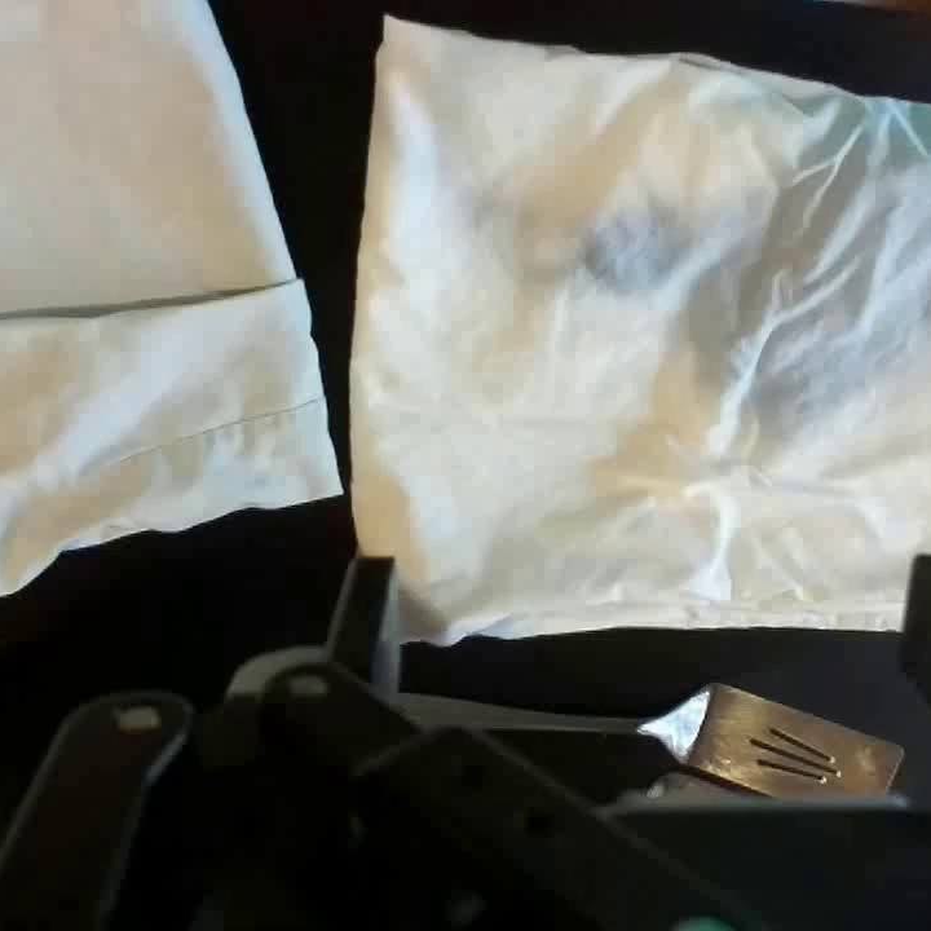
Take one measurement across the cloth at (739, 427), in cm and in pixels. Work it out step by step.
Actual size ≈ 24.3 cm
Edge pixels: (714, 625), (784, 76)
Apparent size = √((784 − 714)² + (625 − 76)²) = 553 px
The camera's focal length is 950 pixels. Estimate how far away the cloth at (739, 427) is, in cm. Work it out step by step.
Depth = focal length × actual size / apparent size = 950 × 24.3 / 553 = 41.7 cm
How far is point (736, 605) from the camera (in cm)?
45.2
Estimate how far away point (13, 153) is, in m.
0.327
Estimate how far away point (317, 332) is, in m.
0.383
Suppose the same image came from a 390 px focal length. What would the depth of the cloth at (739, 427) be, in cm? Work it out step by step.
Depth = focal length × actual size / apparent size = 390 × 24.3 / 553 = 17.1 cm
